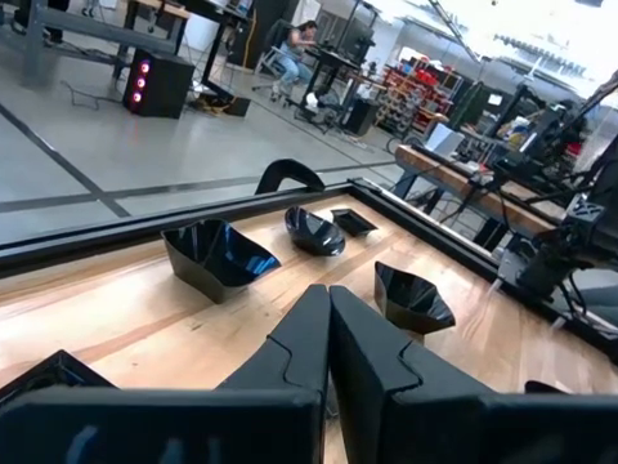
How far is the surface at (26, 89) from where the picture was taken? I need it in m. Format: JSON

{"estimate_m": 2.817}

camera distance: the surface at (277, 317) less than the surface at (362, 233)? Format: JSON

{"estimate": true}

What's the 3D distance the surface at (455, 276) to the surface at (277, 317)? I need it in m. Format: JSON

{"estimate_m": 0.396}

